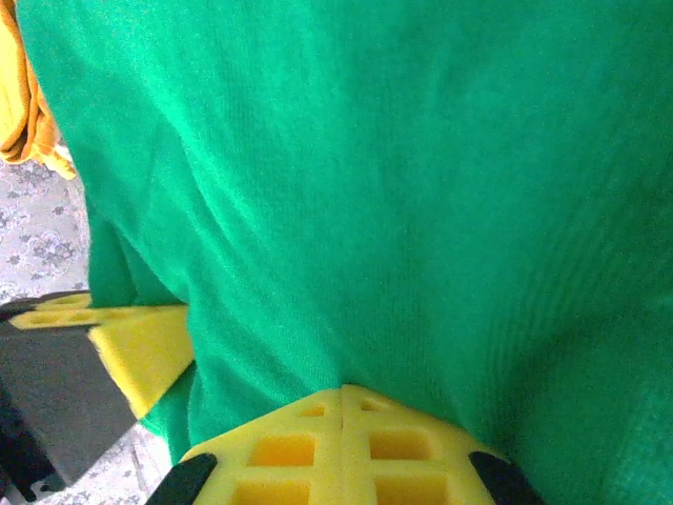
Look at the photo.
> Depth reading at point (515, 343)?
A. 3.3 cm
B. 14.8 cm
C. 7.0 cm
C
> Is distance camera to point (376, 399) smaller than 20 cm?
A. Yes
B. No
A
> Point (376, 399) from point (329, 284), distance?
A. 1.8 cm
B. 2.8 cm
B
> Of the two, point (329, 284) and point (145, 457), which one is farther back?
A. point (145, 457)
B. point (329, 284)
A
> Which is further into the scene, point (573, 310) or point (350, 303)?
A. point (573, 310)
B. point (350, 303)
B
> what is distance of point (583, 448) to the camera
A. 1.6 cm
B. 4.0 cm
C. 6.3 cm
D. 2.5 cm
C
